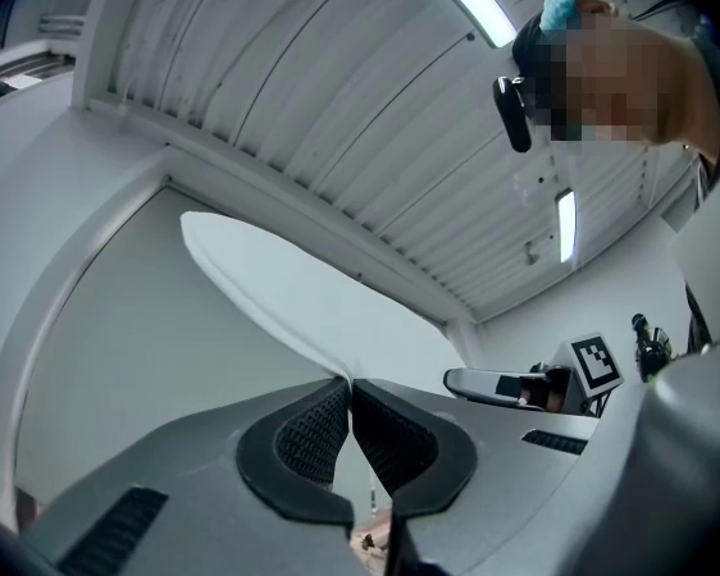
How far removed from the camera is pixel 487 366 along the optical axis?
105.84 inches

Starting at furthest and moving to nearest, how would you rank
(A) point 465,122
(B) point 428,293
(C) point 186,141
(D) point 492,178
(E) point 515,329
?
(E) point 515,329 → (B) point 428,293 → (D) point 492,178 → (A) point 465,122 → (C) point 186,141

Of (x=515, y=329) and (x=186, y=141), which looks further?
(x=515, y=329)

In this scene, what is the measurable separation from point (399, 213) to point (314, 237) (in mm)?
798

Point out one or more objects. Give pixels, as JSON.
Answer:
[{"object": "white cushion", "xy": [296, 302]}]

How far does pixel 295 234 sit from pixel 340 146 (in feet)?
2.419

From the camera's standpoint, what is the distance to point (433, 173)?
55.34 inches

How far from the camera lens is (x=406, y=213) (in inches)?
66.60

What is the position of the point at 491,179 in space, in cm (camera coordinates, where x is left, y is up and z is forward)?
(-119.2, 95.6, 144.3)

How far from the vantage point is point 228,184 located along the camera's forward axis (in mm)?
1043

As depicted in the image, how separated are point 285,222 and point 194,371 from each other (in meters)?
1.124

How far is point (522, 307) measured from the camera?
274.2 centimetres

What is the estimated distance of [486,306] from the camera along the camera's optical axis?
10.312 feet

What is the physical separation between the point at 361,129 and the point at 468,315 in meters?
2.950

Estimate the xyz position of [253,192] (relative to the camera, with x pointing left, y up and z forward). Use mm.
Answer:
(726, 661, 1132)

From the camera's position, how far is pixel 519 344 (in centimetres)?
256.0

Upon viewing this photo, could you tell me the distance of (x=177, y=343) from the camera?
61.8cm

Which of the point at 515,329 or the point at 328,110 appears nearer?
the point at 328,110
